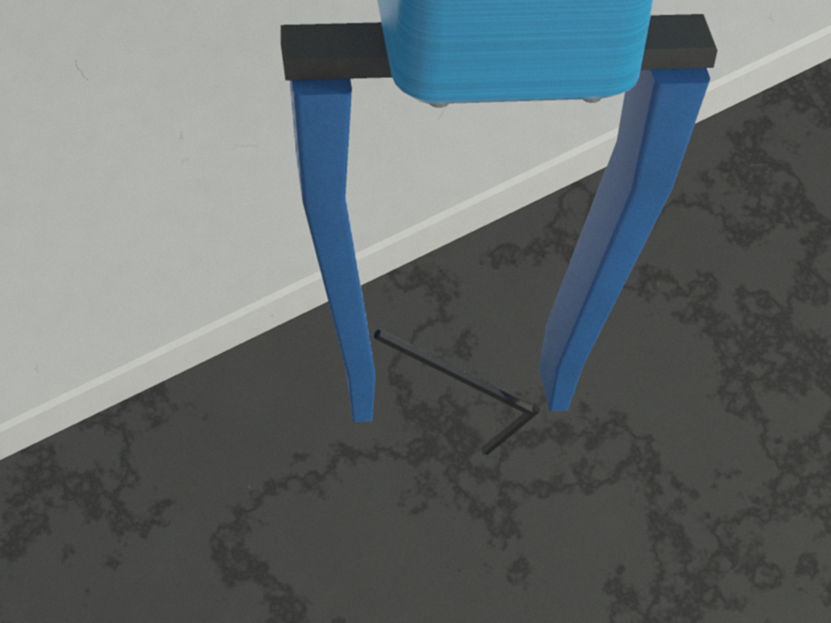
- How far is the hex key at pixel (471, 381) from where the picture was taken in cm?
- 51.8 cm
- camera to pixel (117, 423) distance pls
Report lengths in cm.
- 159.3 cm
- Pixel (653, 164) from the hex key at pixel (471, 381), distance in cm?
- 9.1 cm
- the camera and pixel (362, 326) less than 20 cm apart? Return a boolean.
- false
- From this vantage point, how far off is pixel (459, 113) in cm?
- 72.6 cm
